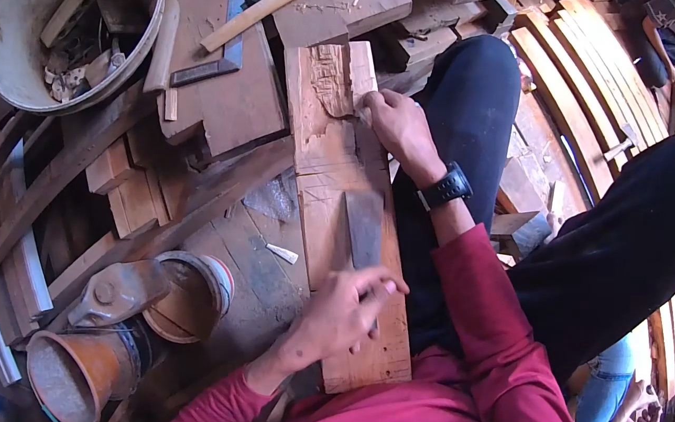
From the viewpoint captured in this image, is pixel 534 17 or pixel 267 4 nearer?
pixel 267 4

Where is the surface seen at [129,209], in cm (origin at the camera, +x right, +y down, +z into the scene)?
(-43.8, -1.0, 57.9)

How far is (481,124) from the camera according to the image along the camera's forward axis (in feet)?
1.216

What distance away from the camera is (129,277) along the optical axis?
632mm

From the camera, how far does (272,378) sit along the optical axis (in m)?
0.308

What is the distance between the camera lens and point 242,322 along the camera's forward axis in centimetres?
106.5

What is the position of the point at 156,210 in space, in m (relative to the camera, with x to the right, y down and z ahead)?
(-0.367, -0.005, 0.582)

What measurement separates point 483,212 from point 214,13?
1.681 ft

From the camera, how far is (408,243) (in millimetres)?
404

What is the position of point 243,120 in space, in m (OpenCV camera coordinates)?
(-0.128, -0.124, 0.414)

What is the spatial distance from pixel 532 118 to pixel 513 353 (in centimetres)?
111.8

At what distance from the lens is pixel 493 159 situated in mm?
380

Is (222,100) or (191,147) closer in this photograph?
(222,100)

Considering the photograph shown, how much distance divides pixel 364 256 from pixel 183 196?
1.377ft

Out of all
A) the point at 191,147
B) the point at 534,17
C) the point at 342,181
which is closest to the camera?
the point at 342,181

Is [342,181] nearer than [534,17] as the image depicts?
Yes

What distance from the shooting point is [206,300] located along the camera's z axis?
82.7cm

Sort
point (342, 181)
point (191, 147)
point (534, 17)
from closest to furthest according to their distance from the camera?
point (342, 181)
point (191, 147)
point (534, 17)

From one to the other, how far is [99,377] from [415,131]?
90.0 cm

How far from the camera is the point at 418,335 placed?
38.9 cm

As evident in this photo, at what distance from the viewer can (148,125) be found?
0.521m

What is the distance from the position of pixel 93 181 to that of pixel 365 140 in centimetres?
55.7

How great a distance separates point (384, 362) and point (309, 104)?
354 millimetres
